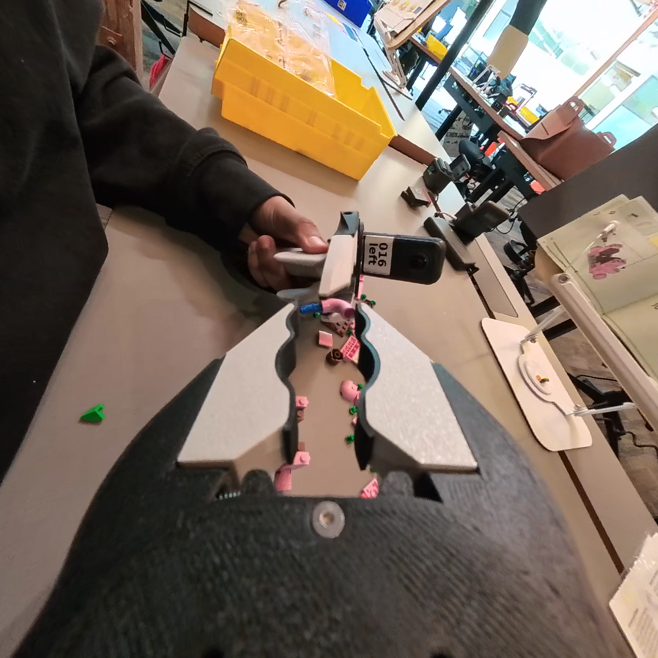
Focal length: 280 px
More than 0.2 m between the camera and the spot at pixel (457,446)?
No
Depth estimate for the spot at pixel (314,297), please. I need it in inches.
8.1
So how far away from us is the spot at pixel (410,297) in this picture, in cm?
42.9
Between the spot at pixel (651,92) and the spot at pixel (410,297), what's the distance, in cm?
691.2
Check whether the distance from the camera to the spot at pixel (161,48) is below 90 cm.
No
